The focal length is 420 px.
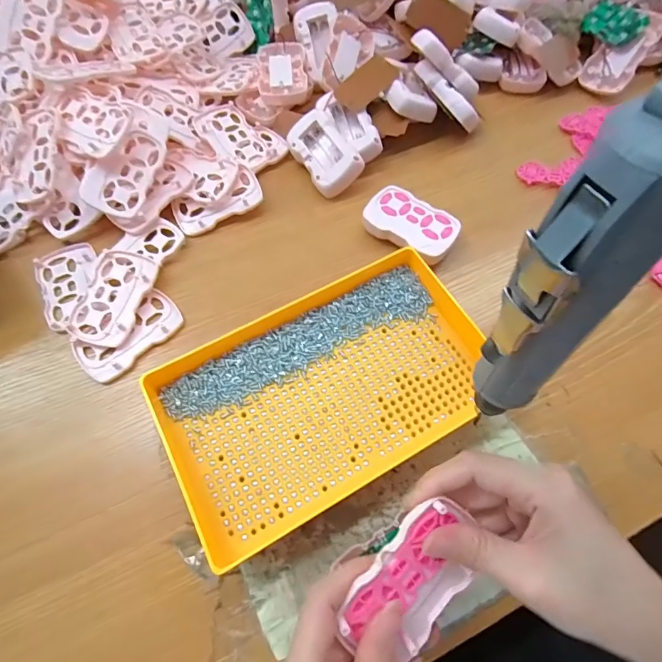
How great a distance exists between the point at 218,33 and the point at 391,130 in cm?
26.3

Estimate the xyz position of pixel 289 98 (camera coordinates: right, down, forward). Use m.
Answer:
(-0.047, -0.262, 0.467)

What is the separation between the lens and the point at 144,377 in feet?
1.000

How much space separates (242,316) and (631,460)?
33.9cm

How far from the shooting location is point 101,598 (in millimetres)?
281

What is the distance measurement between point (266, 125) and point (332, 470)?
376 millimetres

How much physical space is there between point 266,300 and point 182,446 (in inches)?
5.81

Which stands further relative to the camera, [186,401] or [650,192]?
[186,401]

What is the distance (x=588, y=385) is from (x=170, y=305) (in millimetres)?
366

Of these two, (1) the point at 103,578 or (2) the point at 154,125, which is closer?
(1) the point at 103,578

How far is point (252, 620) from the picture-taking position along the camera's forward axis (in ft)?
0.897

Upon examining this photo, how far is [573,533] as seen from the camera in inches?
7.37

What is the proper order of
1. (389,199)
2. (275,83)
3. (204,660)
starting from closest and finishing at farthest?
(204,660) < (389,199) < (275,83)

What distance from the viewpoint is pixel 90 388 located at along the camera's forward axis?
13.42 inches

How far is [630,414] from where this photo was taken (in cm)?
33.5

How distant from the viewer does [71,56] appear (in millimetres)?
439

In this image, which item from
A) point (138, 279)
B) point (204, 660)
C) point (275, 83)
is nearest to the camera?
point (204, 660)

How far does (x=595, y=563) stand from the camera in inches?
7.24

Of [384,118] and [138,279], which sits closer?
[138,279]

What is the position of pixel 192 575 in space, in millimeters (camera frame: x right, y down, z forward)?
(-94, 167, 284)

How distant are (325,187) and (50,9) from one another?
33.4cm

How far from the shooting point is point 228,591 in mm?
280

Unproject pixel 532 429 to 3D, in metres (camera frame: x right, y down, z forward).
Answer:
(0.159, 0.078, 0.329)
